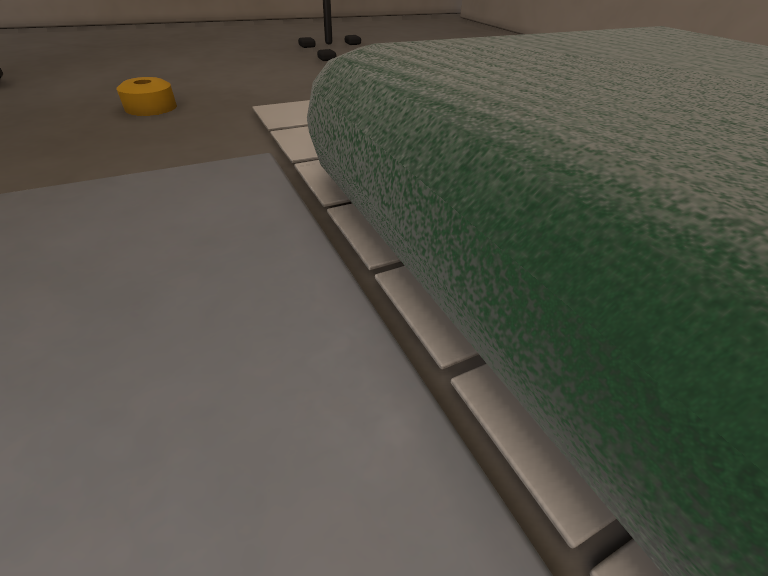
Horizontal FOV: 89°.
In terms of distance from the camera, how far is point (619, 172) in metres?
0.276

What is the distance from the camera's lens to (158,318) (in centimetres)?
43.1

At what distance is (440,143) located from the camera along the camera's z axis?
0.366 metres

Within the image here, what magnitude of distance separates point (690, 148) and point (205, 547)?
0.465 m

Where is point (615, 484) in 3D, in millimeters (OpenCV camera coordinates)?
(140, 119, 237)

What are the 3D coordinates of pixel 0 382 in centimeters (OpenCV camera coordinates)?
(-35.7, 8.8, 36.5)

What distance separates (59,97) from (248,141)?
607 millimetres

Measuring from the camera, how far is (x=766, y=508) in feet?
0.562

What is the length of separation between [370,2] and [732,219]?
2.507 meters

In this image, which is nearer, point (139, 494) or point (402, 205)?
point (139, 494)

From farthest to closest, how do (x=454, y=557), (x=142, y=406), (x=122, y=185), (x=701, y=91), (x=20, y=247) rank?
(x=122, y=185) → (x=20, y=247) → (x=701, y=91) → (x=142, y=406) → (x=454, y=557)

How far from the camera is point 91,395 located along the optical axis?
14.11 inches

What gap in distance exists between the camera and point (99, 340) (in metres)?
0.406

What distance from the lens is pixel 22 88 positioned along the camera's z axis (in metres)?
1.072

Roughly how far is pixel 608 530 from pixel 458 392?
0.158 metres

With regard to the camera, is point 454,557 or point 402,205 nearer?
point 454,557

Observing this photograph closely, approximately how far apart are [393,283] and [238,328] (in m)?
0.193

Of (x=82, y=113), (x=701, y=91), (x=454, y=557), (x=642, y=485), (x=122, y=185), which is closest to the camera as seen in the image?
(x=642, y=485)

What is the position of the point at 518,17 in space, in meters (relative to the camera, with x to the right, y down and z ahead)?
(0.666, -1.340, 1.943)

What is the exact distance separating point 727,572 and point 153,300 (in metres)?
0.518

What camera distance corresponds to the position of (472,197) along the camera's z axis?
12.65 inches

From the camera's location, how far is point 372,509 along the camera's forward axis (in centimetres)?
29.5

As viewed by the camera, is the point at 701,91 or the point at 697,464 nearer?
the point at 697,464
